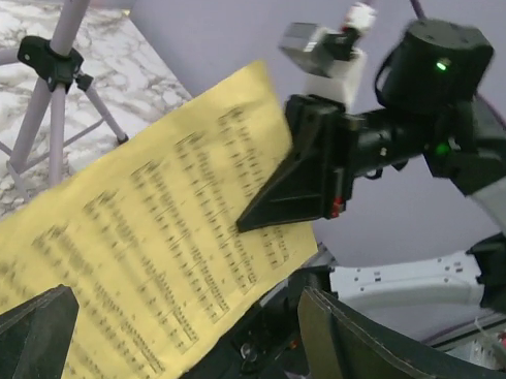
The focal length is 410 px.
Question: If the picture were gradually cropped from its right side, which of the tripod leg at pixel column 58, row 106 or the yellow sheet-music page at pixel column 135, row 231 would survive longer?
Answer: The tripod leg.

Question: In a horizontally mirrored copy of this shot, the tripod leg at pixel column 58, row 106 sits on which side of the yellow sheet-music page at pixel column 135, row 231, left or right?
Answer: Right.

